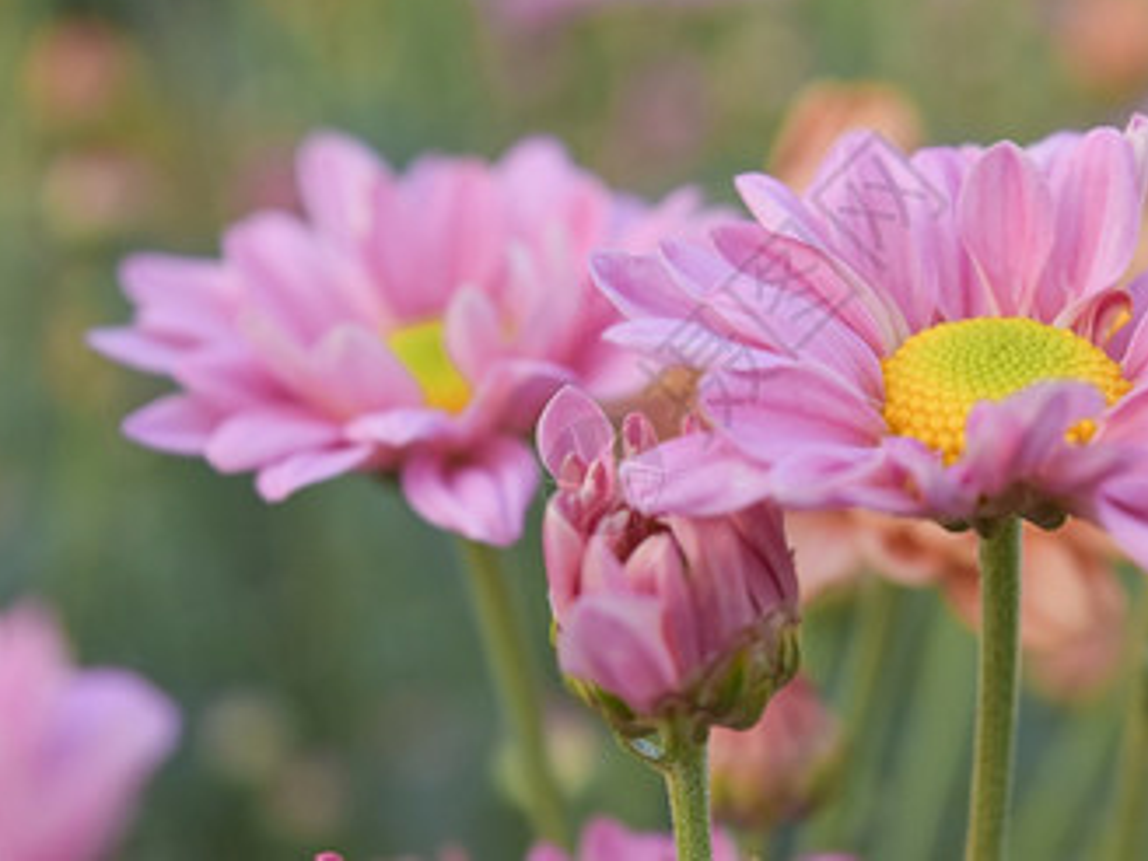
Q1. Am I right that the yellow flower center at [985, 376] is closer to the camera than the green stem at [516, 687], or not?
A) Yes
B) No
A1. A) Yes

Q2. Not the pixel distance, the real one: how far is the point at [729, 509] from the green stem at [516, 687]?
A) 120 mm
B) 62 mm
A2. B) 62 mm

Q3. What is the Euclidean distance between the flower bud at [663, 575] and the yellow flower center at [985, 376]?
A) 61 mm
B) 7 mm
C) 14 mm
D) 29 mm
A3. D) 29 mm

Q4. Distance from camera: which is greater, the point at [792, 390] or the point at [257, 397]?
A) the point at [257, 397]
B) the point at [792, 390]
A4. A) the point at [257, 397]

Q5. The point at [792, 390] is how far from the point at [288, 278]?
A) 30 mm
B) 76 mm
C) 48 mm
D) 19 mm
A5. B) 76 mm

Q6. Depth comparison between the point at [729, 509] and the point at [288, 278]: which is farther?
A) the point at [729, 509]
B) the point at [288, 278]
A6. B) the point at [288, 278]

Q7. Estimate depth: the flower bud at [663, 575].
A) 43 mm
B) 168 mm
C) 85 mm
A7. B) 168 mm

